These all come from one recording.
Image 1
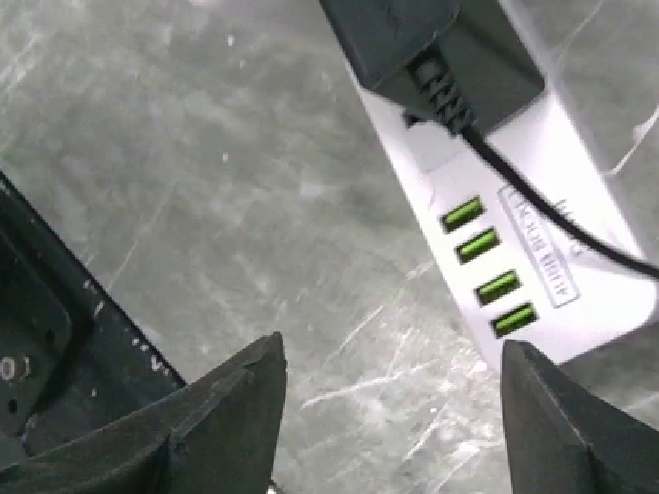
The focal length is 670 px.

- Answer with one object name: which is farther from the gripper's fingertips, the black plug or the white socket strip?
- The black plug.
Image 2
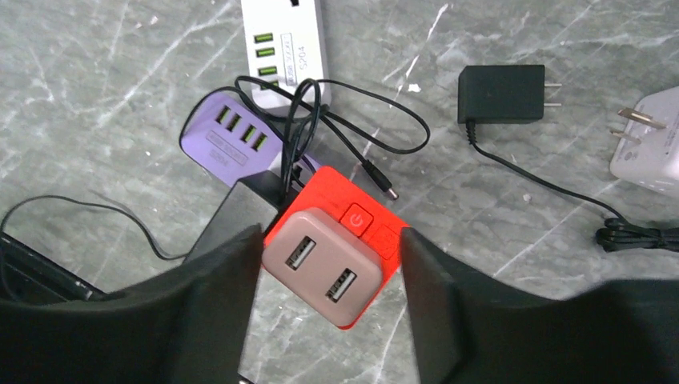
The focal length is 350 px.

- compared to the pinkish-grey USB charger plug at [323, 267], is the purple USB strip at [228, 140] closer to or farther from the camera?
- Farther.
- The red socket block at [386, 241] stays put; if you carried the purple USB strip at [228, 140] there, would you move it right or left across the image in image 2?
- Right.
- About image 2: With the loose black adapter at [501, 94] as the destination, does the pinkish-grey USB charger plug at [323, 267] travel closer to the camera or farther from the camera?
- Farther.
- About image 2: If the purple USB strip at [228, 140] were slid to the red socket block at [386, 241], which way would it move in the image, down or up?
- Down.
